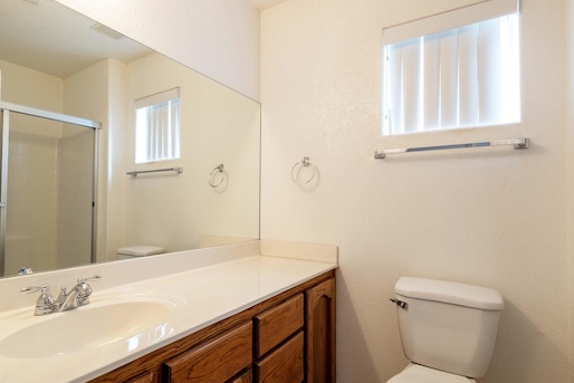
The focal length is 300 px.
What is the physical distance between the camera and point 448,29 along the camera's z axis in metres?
1.52

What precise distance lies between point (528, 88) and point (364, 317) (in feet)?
4.38

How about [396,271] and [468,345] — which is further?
[396,271]

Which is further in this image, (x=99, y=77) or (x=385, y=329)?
(x=385, y=329)

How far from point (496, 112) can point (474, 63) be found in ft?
0.87

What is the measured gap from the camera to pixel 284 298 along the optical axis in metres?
1.23

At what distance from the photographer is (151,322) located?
97 centimetres

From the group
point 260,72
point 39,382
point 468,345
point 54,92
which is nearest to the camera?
point 39,382

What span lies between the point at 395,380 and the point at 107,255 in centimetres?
125

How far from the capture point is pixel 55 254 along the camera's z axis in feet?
3.28

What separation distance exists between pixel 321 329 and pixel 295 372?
1.00 ft

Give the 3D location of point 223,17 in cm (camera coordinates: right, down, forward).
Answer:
(-37, -101, 174)

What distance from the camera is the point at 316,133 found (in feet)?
6.01

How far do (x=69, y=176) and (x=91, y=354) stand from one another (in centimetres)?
72

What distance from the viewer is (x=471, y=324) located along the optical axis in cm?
125

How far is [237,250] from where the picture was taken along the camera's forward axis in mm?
1812

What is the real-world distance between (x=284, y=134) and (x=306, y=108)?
214 millimetres

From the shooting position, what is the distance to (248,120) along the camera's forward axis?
2.01 metres

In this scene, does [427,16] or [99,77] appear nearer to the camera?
[99,77]

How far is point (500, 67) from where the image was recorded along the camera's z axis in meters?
1.45

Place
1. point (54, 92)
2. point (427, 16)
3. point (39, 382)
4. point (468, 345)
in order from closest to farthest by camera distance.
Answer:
point (39, 382), point (54, 92), point (468, 345), point (427, 16)

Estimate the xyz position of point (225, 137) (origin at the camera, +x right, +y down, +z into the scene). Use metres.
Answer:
(-0.39, -0.34, 1.87)

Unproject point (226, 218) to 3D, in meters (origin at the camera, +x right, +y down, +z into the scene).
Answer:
(-0.38, 0.17, 1.82)
